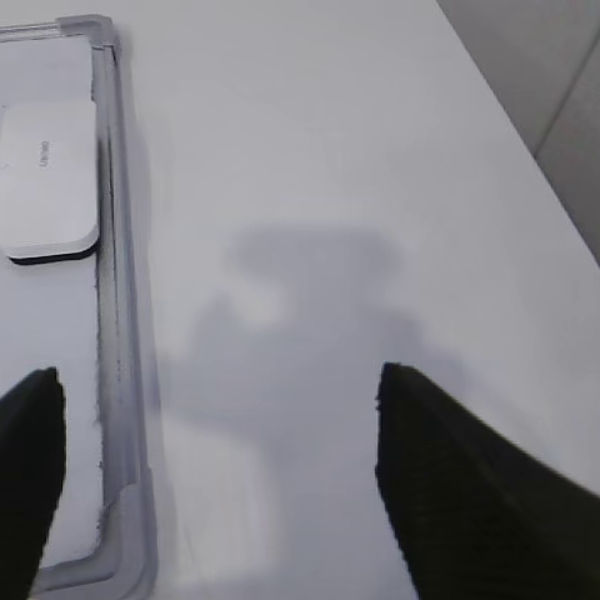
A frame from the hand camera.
Q: fingertips—the white rounded-rectangle plastic eraser at pixel (45,171) distance? (Unit: centimeters)
A: 29.3 cm
